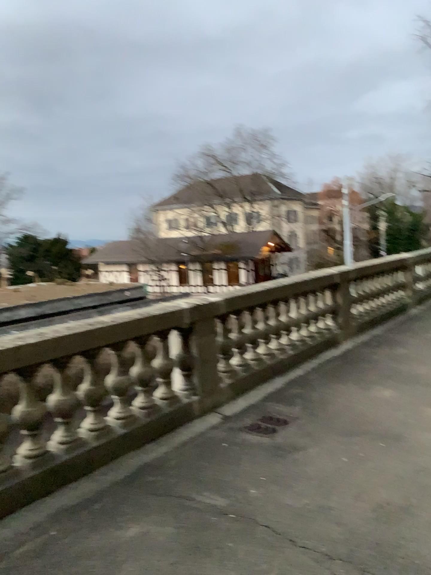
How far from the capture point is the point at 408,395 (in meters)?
4.59

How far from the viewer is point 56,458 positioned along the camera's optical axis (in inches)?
130

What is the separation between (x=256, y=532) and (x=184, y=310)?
6.66 feet

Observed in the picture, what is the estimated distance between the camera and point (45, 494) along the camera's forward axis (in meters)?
3.18

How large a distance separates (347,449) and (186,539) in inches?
58.5

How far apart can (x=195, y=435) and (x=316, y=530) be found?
168 cm

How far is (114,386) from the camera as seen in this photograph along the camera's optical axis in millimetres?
3693

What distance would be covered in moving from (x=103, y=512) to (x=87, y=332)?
3.88 feet

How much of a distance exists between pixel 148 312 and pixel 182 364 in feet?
2.22

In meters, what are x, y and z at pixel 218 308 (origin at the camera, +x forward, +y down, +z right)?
(4.57, 0.25, 0.03)

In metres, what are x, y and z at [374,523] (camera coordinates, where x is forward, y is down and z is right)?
(2.56, 1.30, 0.86)

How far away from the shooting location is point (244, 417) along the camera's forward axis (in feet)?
14.6

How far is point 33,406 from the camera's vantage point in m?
3.16

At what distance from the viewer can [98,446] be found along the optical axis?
3521mm

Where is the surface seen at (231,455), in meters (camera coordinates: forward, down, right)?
(3.62, 1.33, 0.13)

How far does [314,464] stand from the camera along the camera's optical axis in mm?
3324

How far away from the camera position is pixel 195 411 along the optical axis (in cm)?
441
